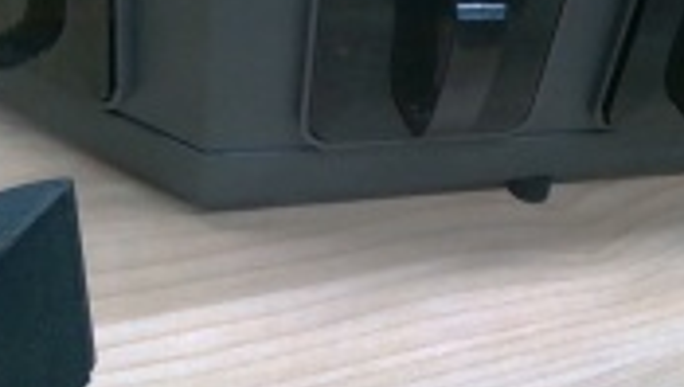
<question>At what distance from the camera does the spot at pixel x=439, y=369 appear in inches? Reply in plain English.</question>
<answer>Looks like 9.4 in.</answer>
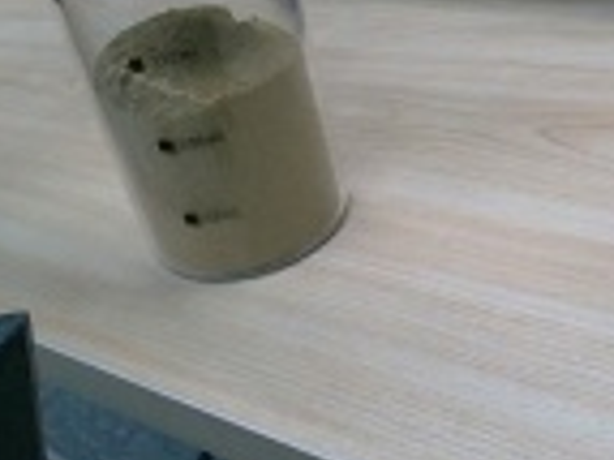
<question>At what distance from the camera does the spot at pixel x=581, y=165 appear in inches? Reply in plain English.</question>
<answer>Looks like 8.9 in.</answer>
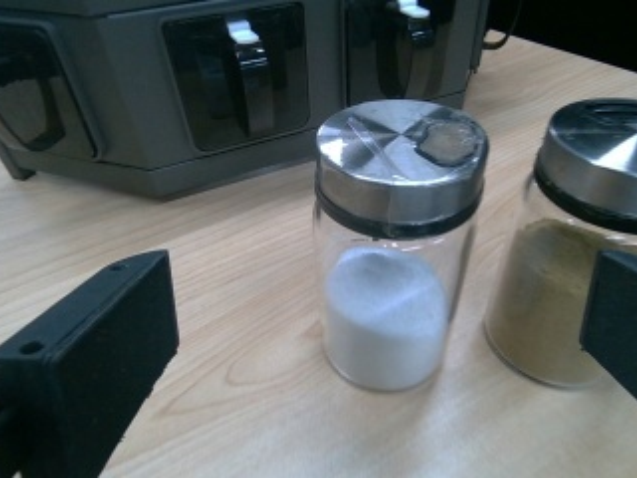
<question>At what distance from the camera does the spot at pixel x=604, y=305 appear in inches? Reply in plain English.</question>
<answer>Looks like 3.4 in.</answer>
